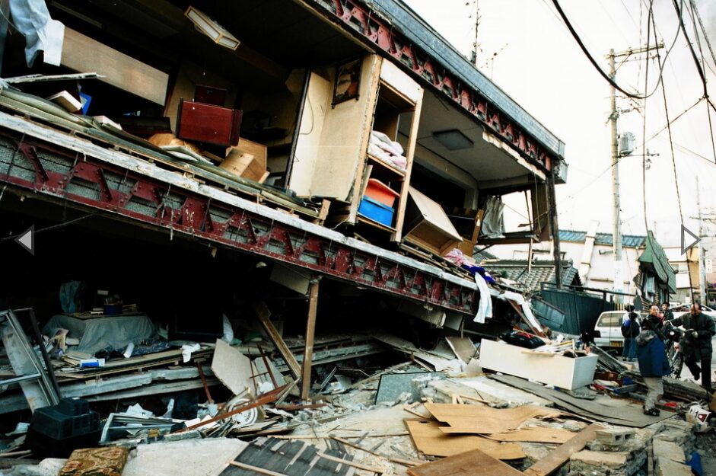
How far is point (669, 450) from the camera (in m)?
4.887
